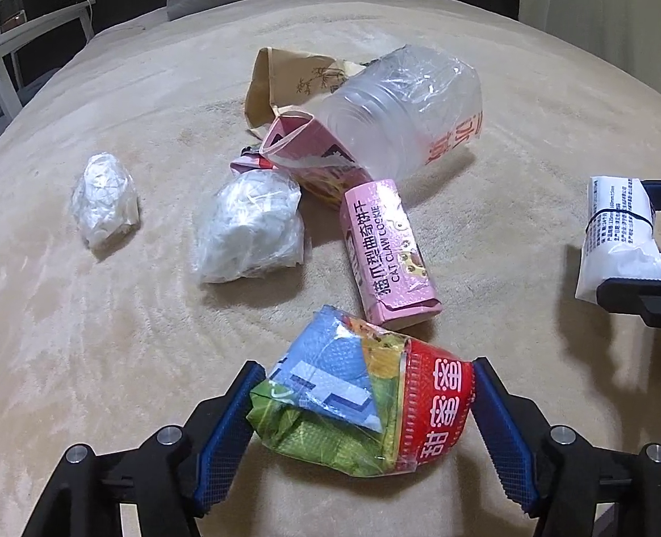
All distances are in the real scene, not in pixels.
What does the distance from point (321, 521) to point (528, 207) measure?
20.7 cm

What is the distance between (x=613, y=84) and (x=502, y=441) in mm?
728

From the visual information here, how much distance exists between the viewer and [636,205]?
0.12 meters

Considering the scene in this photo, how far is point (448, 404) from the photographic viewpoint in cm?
9.7

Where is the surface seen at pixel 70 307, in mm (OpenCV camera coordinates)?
(-155, 21, 164)

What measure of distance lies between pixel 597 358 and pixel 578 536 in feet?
0.46

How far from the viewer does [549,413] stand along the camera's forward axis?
127mm

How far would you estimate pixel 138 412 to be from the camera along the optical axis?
0.433 feet

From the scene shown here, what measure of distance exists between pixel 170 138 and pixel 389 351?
24.7cm

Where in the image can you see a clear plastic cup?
[400, 115]

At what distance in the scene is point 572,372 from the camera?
137 mm

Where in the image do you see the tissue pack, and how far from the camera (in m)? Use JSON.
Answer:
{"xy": [620, 229], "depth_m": 0.120}

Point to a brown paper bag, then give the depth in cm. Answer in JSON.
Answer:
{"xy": [287, 81], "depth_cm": 22.5}

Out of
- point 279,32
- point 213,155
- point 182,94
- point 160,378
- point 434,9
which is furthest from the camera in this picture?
point 434,9

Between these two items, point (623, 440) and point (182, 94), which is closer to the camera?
point (623, 440)

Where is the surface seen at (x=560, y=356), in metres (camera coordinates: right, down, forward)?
(0.113, 0.043, 0.143)

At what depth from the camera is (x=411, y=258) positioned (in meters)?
0.14

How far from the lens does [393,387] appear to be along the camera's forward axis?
0.10m

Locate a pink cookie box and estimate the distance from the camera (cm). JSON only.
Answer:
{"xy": [389, 252], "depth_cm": 14.6}

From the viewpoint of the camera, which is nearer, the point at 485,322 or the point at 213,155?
the point at 485,322

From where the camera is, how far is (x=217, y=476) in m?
0.07

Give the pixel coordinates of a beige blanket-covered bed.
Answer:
[54,354]
